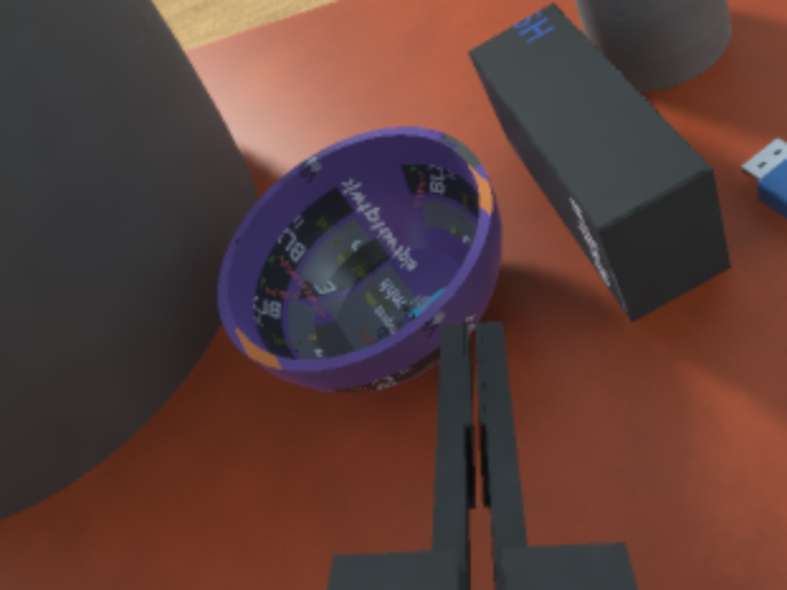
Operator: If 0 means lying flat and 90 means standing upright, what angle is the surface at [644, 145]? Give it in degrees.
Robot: ~0°.
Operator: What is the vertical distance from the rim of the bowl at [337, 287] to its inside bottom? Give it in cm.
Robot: ~3.5 centimeters.
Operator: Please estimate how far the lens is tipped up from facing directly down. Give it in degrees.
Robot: ~44°.
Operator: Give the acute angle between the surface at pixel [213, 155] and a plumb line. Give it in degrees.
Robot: ~8°.
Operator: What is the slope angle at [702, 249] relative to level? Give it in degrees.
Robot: ~90°.
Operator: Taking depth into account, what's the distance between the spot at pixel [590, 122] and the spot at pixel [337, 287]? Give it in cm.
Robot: ~10.0 centimeters.
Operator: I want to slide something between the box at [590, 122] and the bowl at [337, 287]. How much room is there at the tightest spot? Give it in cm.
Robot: ~1.5 centimeters.
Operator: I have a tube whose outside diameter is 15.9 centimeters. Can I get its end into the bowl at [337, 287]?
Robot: No.
